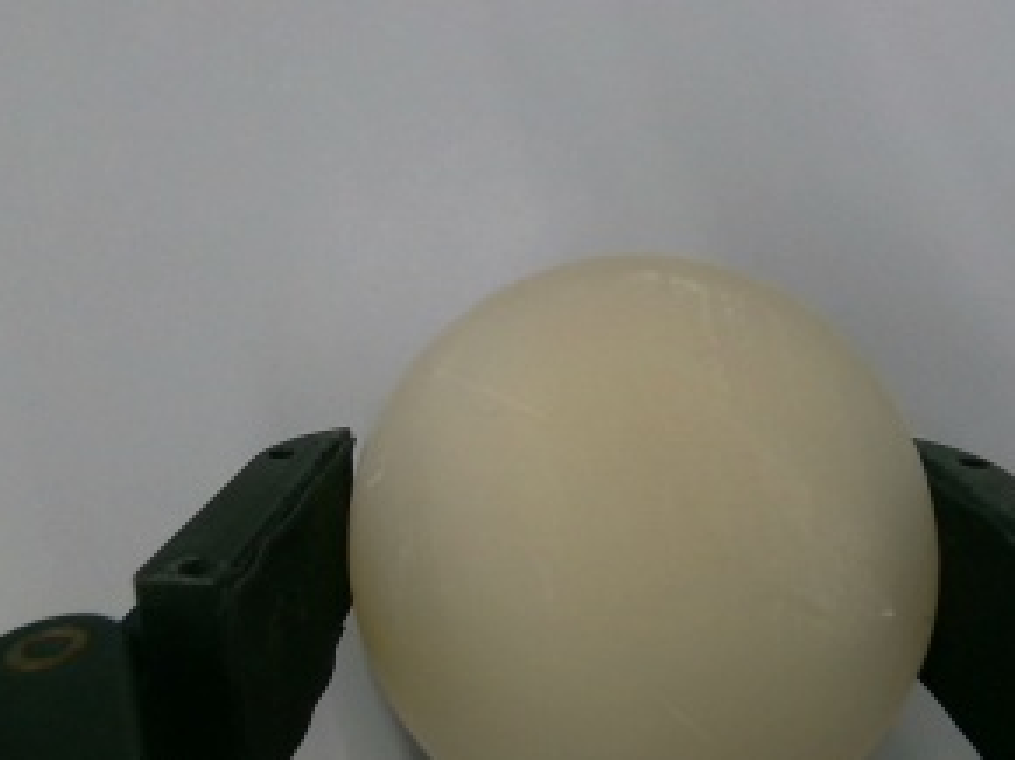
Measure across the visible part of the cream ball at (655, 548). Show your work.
Real size: about 6.0 cm
Edges: (351, 548), (936, 548)
Size in the image = 936 - 351 = 585 px
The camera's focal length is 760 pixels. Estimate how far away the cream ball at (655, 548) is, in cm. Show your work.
Distance = focal length * real size / size in the image = 760 * 6.0 / 585 = 7.8 cm
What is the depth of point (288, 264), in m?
0.122
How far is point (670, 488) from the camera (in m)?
0.072
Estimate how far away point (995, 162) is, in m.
0.124
